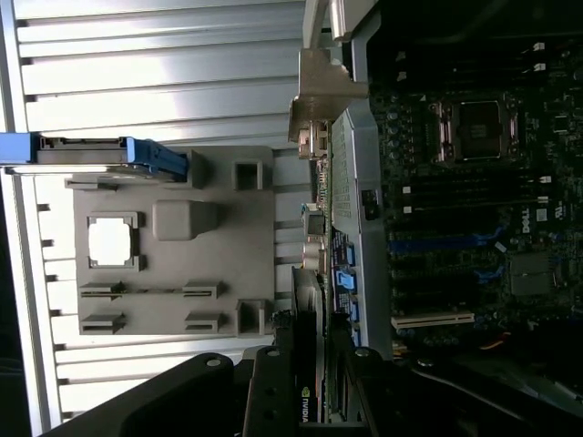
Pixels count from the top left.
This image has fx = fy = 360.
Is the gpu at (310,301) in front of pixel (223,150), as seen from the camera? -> yes
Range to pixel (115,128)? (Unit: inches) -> Looks like 15.5 inches.
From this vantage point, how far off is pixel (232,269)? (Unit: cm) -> I'd say 39.7 centimeters.
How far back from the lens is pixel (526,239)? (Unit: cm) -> Its depth is about 38.7 centimeters.
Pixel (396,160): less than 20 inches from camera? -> yes
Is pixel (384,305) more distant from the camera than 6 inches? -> yes
